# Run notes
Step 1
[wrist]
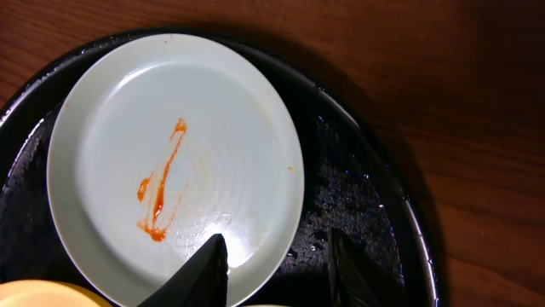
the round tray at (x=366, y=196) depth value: 171 mm.
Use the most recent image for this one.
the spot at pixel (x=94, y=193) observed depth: 207 mm.
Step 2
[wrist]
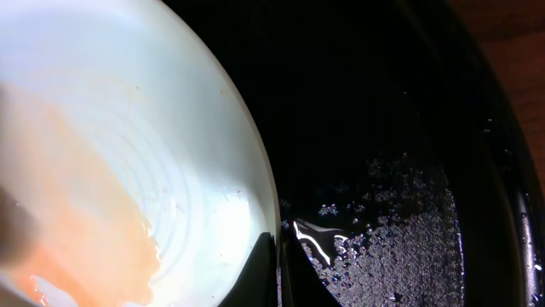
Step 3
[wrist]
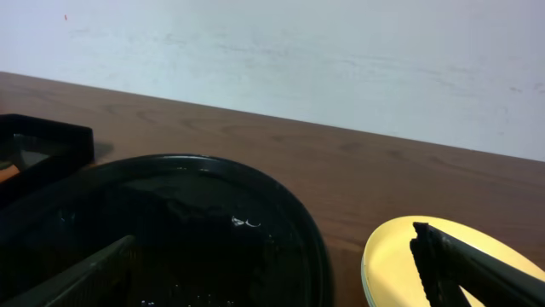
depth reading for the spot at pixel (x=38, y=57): 703 mm.
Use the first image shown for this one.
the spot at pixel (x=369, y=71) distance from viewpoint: 175 mm.
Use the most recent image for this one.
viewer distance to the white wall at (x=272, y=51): 553 mm.
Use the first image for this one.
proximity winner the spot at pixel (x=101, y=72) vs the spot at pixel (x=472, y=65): The spot at pixel (x=472, y=65).
